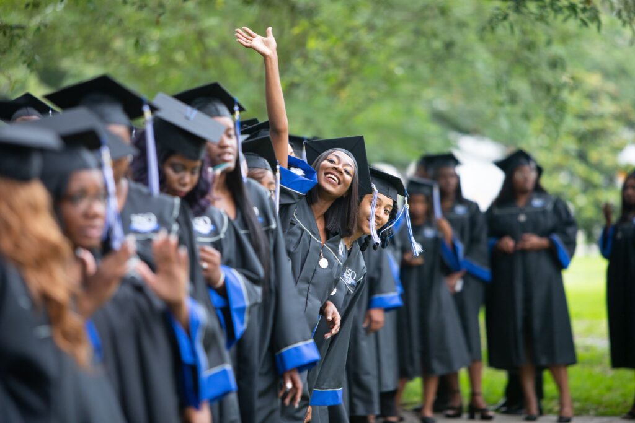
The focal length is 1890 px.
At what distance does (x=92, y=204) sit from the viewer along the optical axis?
625cm

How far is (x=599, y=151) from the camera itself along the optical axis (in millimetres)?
42625

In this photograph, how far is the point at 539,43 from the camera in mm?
24672

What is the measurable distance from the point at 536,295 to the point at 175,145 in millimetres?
11335

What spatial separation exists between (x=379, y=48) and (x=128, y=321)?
1797 centimetres

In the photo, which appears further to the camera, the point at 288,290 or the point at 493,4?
the point at 493,4

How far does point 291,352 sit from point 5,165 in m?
3.60

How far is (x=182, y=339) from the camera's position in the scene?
7051 mm

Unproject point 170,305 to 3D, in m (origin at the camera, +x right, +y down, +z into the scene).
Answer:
(-0.54, 0.34, 6.90)

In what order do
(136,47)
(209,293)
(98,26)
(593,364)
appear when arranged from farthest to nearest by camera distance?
1. (593,364)
2. (98,26)
3. (136,47)
4. (209,293)

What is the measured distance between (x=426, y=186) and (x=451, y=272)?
1.00 metres

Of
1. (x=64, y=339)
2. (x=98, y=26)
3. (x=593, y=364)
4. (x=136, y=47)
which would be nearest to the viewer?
(x=64, y=339)

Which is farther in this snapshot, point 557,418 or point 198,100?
point 557,418

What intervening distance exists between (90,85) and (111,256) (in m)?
1.61

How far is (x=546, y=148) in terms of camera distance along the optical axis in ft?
128

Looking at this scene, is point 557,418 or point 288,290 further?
point 557,418

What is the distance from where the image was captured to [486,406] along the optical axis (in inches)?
744

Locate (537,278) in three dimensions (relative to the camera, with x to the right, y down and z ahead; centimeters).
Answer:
(222, 68, 1909)

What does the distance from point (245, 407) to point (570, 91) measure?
14150 mm

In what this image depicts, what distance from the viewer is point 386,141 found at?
96.6 ft

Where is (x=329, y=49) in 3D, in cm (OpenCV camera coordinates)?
(15, -200, 2339)

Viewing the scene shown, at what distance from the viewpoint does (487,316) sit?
19.8 m

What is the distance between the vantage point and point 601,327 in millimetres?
33562
